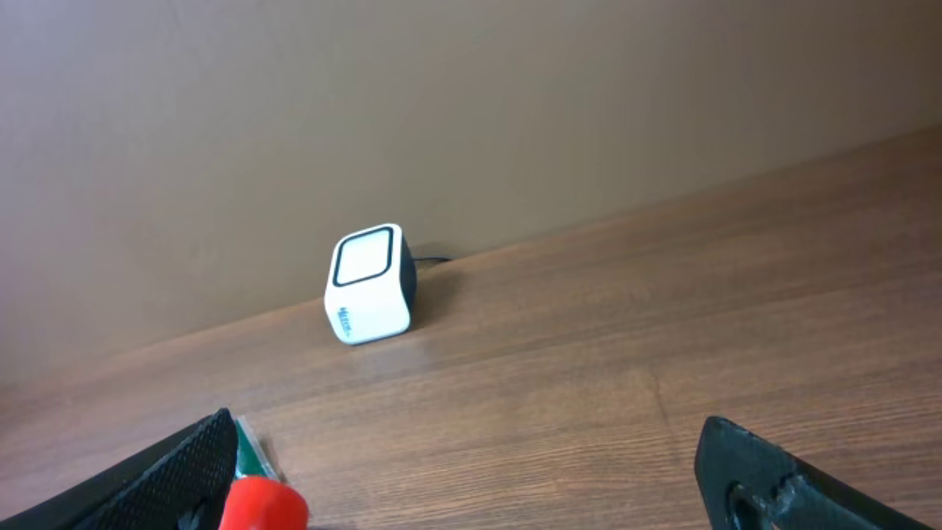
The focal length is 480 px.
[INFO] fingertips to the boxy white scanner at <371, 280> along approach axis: 38.3 cm.
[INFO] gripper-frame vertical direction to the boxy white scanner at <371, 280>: Down.
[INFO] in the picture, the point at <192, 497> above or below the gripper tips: Below.
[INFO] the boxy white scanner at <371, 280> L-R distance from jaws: Left 10.4 cm.
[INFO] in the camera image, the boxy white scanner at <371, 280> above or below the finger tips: Above.
